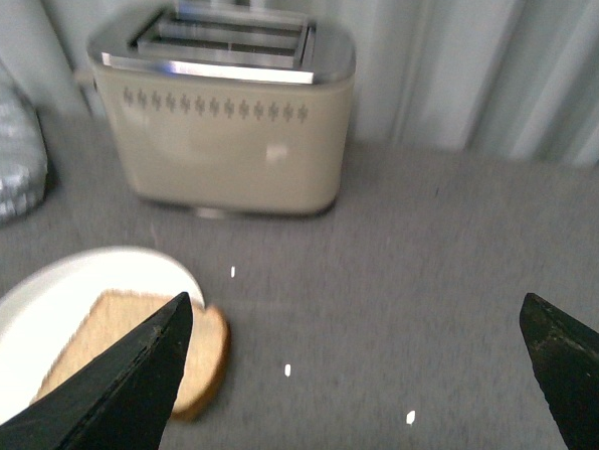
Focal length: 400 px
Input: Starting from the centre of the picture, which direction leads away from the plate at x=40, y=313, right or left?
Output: right
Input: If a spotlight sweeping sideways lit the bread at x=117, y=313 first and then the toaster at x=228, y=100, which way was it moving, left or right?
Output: right
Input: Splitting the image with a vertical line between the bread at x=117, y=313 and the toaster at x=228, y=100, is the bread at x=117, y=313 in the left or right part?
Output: left
